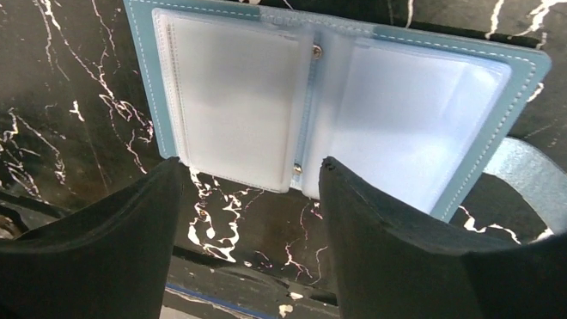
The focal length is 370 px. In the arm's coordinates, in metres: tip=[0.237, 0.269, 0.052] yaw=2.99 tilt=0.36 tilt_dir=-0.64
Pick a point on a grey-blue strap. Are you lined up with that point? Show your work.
Grey-blue strap: at (542, 181)
Where the gripper would land: (269, 119)
Gap right in the picture ~ 0.114 m
Gap up in the picture ~ -0.005 m
Picture right, in the arm's axes = (cos(yaw), sin(yaw)) = (cos(2.99), sin(2.99)) = (-0.989, 0.151)
Picture up, in the arm's axes = (-sin(yaw), cos(yaw)) = (-0.151, -0.989)
Move = gap right * picture right + gap up * picture up = 0.114 * (-0.989, 0.151) + (-0.005) * (-0.151, -0.989) = (-0.112, 0.022) m
New position = tip + move = (0.237, 0.269) + (-0.112, 0.022) = (0.125, 0.291) m
Distance to move = sqrt((-0.112)**2 + 0.022**2) = 0.114 m
Lined up (within 0.02 m)? 0.114 >= 0.02, so no
